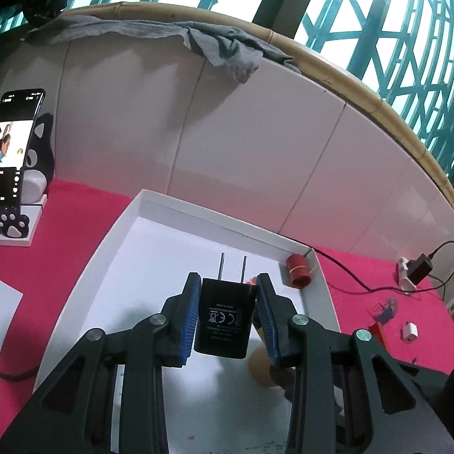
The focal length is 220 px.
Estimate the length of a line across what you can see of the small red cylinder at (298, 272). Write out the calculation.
True span ≈ 4.9 cm
Edge pixels: (294, 253), (302, 288)
Span in pixels = √((302 − 294)² + (288 − 253)²) = 36 px
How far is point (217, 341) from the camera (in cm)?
10.4
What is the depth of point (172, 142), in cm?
25.6
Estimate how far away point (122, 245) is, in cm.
22.3
